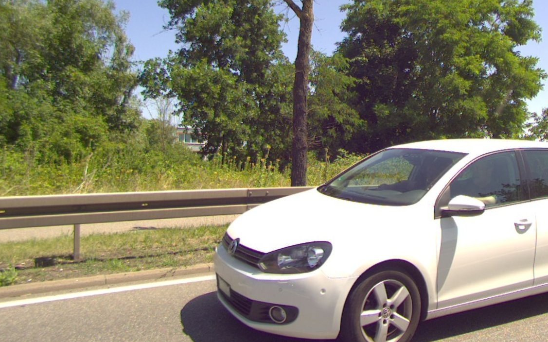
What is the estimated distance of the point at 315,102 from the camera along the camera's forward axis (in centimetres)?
2230

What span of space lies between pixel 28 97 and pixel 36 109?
1.13 metres

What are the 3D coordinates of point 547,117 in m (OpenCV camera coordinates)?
(18.10, -3.36, 29.71)

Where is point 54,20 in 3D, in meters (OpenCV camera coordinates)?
(-9.77, -6.55, 22.50)

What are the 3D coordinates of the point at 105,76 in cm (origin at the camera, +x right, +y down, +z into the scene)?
(-924, -505, 2763)

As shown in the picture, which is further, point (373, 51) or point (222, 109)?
point (373, 51)

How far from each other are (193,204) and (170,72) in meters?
12.9

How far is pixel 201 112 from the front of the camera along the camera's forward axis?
18.4m

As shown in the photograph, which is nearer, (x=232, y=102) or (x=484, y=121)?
(x=232, y=102)

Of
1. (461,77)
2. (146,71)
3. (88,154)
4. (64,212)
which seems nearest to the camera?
(64,212)

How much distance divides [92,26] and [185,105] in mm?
13764

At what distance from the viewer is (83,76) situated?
21.5 m

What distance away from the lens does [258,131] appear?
2272cm

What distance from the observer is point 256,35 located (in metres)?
20.4

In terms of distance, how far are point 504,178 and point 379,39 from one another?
2253cm

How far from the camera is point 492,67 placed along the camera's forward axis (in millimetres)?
25787

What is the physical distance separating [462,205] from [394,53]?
21.8 metres

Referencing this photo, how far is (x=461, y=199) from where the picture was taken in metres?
3.73

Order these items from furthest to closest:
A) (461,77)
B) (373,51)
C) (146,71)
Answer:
(373,51)
(461,77)
(146,71)

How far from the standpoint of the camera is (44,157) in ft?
48.9

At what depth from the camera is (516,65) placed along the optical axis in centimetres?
2191

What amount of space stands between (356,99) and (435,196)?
72.8 feet
